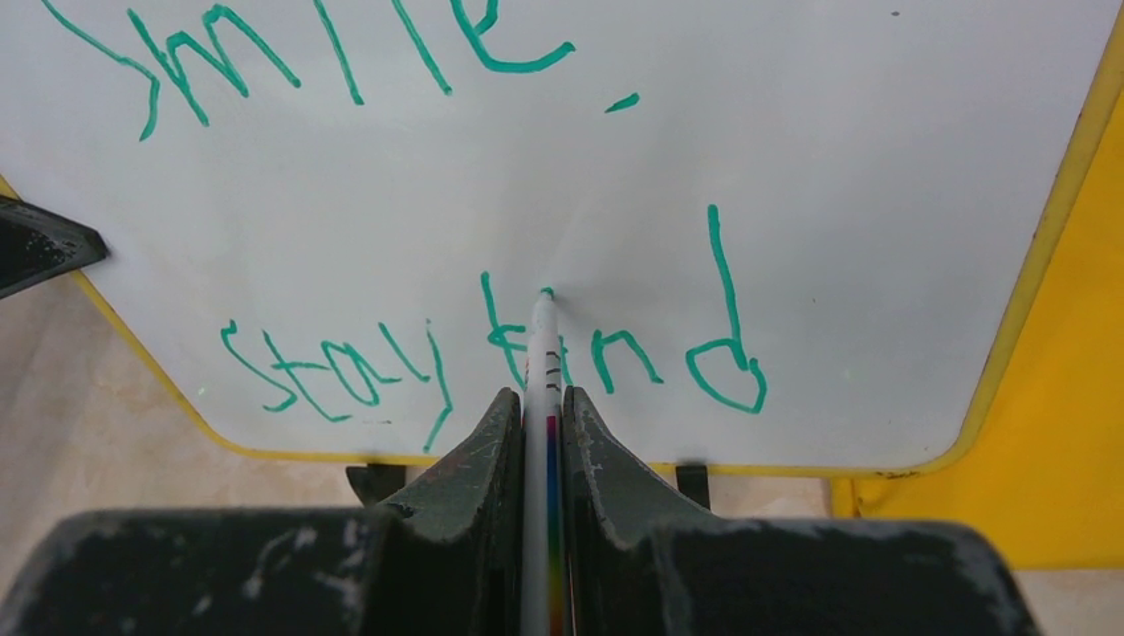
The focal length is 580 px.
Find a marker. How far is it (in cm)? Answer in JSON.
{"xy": [544, 460], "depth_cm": 11.3}
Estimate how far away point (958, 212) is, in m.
0.157
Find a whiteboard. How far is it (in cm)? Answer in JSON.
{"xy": [758, 168], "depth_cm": 15.9}
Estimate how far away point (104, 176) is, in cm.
19.9
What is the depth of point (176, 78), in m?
0.170
